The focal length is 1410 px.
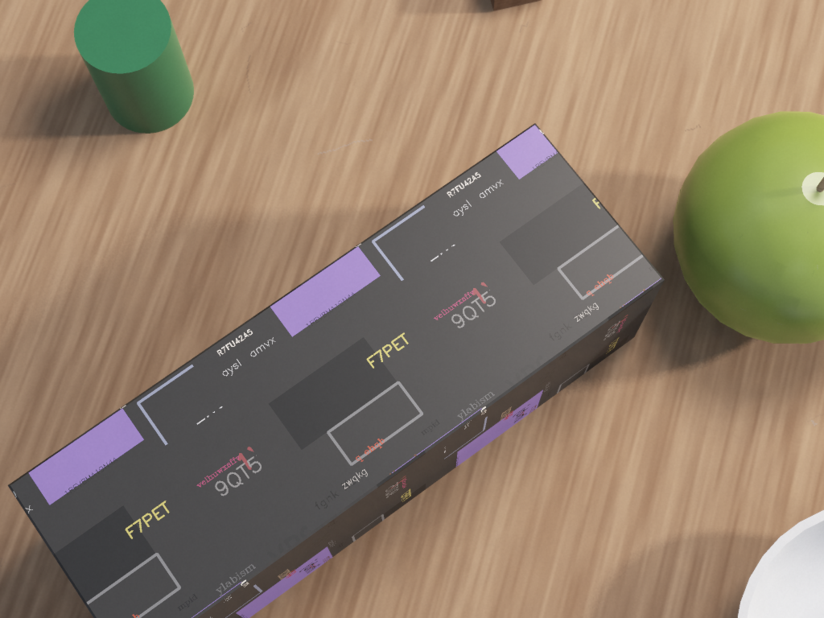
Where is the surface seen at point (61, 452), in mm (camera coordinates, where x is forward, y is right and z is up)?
(438, -109, -45)

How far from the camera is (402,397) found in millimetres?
442

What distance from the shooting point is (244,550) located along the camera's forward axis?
1.407ft

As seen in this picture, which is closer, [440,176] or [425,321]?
[425,321]

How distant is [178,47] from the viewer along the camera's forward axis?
0.52 m

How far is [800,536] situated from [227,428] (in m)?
0.20

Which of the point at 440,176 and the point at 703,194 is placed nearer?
the point at 703,194

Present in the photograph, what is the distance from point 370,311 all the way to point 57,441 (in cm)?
13.8

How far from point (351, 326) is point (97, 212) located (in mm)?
140

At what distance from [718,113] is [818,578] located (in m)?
0.18

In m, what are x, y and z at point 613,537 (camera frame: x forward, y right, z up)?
(0.499, 0.071, -0.081)

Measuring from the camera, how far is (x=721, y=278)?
0.47m

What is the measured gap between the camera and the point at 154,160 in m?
0.54

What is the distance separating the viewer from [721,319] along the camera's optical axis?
48.8cm

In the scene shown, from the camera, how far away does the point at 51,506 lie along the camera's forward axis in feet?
1.42

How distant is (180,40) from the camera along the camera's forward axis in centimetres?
55.7

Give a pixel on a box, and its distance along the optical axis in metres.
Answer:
[344,395], 0.443 metres

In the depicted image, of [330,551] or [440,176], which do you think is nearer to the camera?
[330,551]
